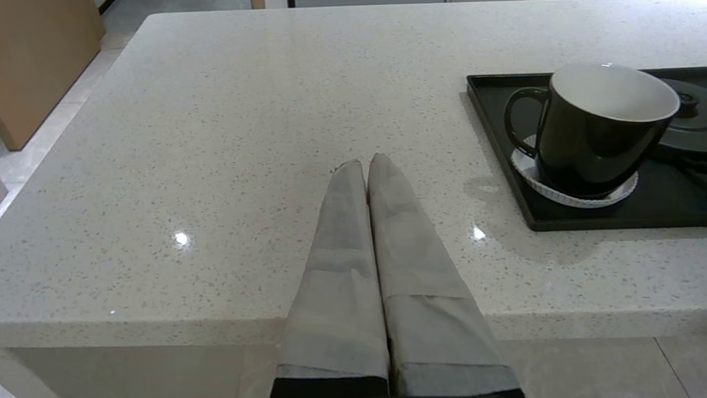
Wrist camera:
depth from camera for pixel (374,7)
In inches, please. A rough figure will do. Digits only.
31
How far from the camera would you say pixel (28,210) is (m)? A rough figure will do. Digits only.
0.41
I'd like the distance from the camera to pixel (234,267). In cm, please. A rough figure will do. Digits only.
37
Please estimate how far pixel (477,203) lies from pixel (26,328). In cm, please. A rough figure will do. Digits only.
39
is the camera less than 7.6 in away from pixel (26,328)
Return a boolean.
False
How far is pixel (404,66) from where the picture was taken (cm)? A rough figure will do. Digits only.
62
